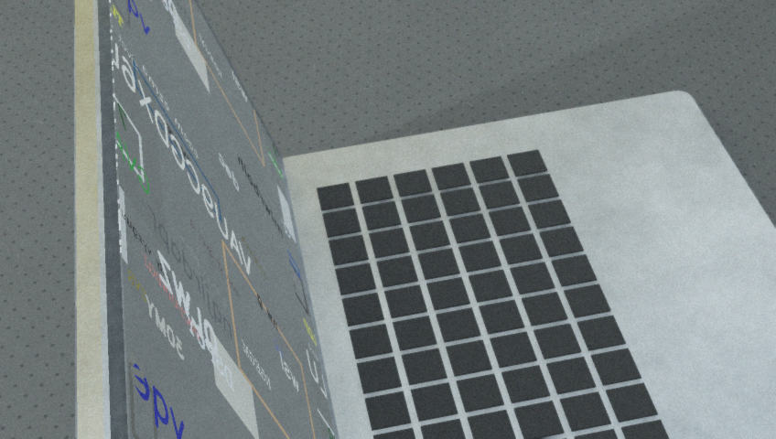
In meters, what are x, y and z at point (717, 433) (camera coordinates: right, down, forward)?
(0.127, 0.083, 0.471)

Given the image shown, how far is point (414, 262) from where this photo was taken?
55.0 centimetres

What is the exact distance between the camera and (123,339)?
279mm

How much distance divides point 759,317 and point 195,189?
25.2 cm

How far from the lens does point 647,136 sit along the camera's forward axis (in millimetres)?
604

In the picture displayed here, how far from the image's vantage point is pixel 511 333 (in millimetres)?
515

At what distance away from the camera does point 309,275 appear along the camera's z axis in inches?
21.56

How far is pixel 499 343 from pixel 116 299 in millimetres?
252

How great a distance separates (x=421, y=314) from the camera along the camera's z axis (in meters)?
0.526

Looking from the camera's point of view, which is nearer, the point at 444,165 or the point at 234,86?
the point at 234,86

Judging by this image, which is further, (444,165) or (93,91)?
(444,165)

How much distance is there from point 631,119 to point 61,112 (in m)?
0.307

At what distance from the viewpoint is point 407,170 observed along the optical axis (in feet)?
1.958

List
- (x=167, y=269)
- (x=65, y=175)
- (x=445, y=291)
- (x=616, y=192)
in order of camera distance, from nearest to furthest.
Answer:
(x=167, y=269)
(x=445, y=291)
(x=616, y=192)
(x=65, y=175)

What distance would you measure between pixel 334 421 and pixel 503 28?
302 millimetres

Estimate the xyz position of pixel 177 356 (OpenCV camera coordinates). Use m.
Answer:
(-0.054, 0.035, 0.314)

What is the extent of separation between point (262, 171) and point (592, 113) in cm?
18.3

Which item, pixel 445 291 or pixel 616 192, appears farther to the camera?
pixel 616 192

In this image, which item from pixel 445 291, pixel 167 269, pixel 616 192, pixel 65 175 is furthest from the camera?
pixel 65 175

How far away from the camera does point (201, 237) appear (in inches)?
15.18

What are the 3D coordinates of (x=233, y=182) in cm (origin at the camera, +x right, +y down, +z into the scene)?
(-5.9, -1.4, 46.7)

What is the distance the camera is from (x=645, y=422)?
477 mm

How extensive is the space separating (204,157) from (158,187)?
0.077 m
